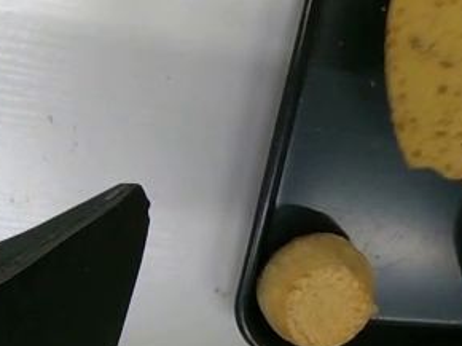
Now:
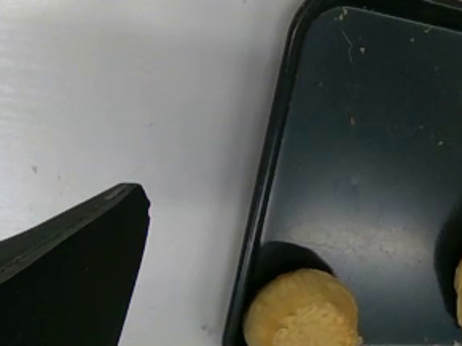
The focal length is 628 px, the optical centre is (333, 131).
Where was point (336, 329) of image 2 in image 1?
[352, 294]
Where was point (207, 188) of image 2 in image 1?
[224, 146]
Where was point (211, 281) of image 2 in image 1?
[225, 243]
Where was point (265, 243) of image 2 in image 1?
[280, 205]
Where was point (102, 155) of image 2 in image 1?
[119, 107]
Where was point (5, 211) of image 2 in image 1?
[21, 160]
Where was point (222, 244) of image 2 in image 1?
[237, 205]
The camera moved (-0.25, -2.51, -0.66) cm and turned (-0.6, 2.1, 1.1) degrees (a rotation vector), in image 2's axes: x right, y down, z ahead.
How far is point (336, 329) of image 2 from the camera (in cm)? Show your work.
Match in image 1: (352, 294)
Lens distortion: small
Without the rotation = (352, 294) rotated by (0.6, -2.1, -1.1) degrees = (332, 287)
Disparity in y = 287 − 329 = -42 px
Pixels from centre = 287 − 131 = 156 px
Depth = (focal length × move down − pixels from centre × move ahead) ÷ disparity = (628 × (-2.51) − 156 × (-0.66)) ÷ (-42) = (-1576.28 − (-102.96)) ÷ (-42) = -1473.32 ÷ (-42) = 35.1 cm
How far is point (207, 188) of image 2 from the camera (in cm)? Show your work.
Match in image 1: (224, 146)
Lens distortion: small
Without the rotation = (224, 146) rotated by (0.6, -2.1, -1.1) degrees = (200, 142)
Disparity in y = 142 − 188 = -46 px
Pixels from centre = 142 − 131 = 11 px
Depth = (focal length × move down − pixels from centre × move ahead) ÷ disparity = (628 × (-2.51) − 11 × (-0.66)) ÷ (-46) = (-1576.28 − (-7.26)) ÷ (-46) = -1569.02 ÷ (-46) = 34.1 cm
